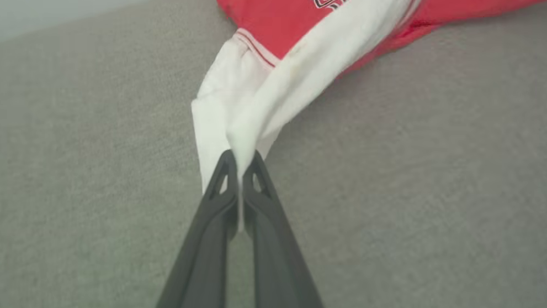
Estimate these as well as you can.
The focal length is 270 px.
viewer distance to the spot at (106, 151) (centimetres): 18.2
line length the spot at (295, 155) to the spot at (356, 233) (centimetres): 6.0
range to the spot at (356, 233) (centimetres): 16.3
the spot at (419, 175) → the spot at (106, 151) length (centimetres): 21.3
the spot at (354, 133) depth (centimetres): 19.4
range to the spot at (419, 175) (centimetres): 18.1
